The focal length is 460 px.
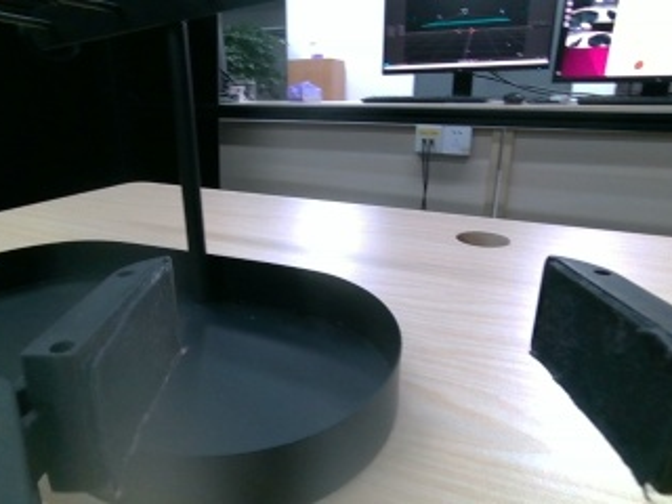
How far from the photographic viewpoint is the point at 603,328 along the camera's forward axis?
0.070m

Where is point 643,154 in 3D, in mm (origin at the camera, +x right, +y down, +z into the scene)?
(790, -251, 1203)

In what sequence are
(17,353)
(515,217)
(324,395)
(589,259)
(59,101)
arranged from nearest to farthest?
(324,395), (17,353), (589,259), (59,101), (515,217)

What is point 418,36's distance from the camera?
1672 mm

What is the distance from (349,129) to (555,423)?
4.693 ft

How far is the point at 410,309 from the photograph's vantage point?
0.304m

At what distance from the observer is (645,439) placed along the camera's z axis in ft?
0.205

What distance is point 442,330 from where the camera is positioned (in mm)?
280

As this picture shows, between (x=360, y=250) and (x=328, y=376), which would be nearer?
(x=328, y=376)

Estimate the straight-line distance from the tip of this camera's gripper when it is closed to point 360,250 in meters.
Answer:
0.301

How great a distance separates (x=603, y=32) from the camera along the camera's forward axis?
55.61 inches

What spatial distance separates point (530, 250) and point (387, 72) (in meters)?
1.512

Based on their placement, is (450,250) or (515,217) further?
(515,217)

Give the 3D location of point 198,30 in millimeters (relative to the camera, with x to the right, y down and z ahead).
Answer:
(-458, -739, 1493)

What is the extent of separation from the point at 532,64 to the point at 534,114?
40.7cm

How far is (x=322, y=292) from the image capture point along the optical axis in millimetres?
272

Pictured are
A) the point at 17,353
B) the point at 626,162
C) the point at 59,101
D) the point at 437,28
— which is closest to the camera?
the point at 17,353

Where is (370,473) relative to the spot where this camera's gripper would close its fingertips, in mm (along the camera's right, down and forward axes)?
(10, 78, 62)

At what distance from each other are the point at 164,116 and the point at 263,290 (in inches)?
46.90

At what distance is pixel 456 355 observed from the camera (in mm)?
253

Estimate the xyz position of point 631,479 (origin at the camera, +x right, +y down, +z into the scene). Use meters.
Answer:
(0.110, 0.085, 0.174)

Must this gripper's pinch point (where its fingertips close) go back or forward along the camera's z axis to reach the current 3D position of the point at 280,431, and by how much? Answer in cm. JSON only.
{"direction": "forward", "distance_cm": 7.9}

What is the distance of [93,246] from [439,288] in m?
0.257

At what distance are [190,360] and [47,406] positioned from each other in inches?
7.20

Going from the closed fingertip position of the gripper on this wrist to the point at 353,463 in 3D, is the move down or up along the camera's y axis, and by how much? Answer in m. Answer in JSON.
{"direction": "down", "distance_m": 0.071}

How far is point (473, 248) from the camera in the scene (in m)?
0.416

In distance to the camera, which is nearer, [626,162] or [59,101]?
[59,101]
